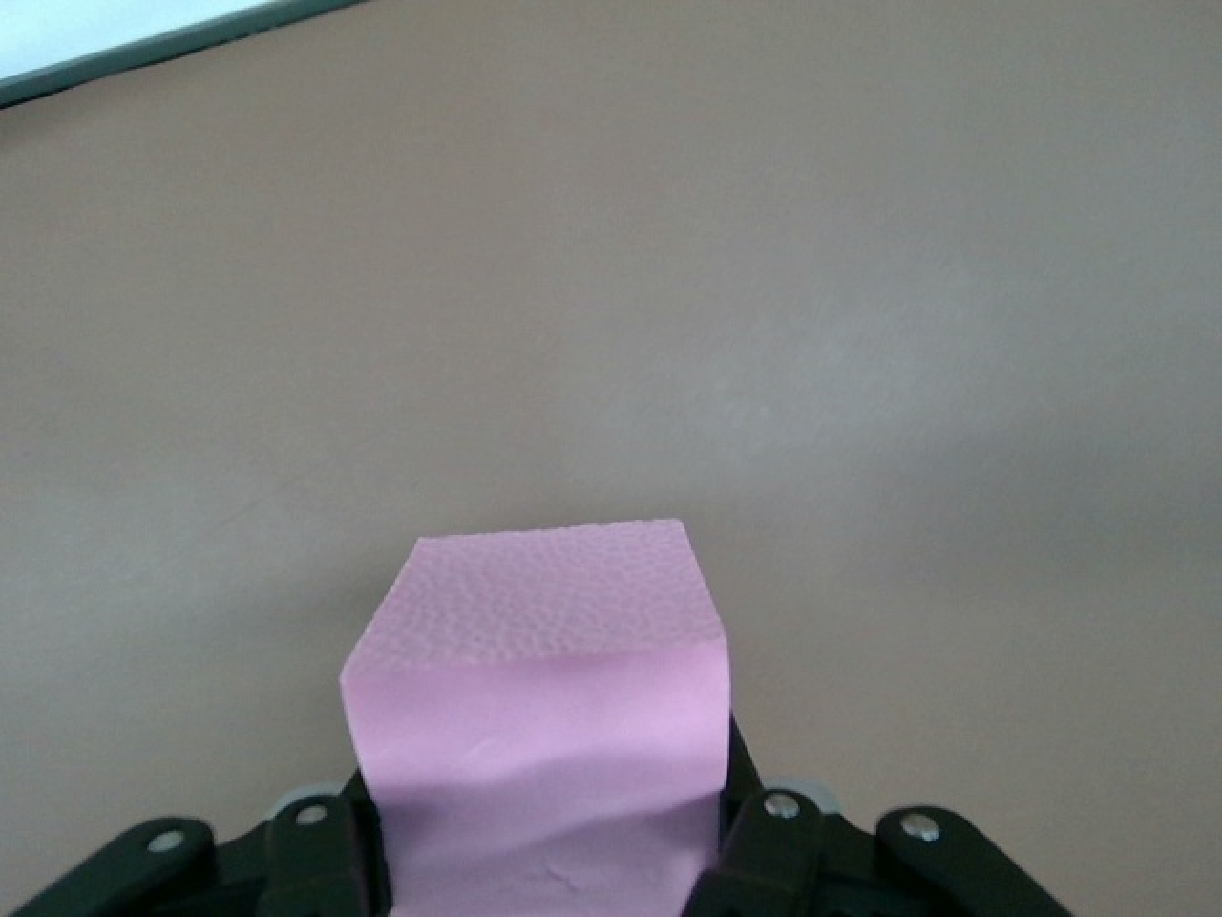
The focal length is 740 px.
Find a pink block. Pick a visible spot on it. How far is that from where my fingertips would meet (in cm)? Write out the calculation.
Where the fingertips would meet: at (567, 730), depth ≈ 16.4 cm
Pink block: at (537, 677), depth ≈ 10.7 cm
Forward = object depth - fingertip depth = 10.7 - 16.4 = -5.7 cm
Right of the fingertips ≈ -0.1 cm
Down from the fingertips ≈ -2.9 cm
Distance = √(forward² + right² + down²) = √((-5.7)² + (-0.1)² + (-2.9)²) = 6.4 cm
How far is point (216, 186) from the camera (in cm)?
38.4
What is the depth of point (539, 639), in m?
0.111
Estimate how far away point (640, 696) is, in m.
0.108
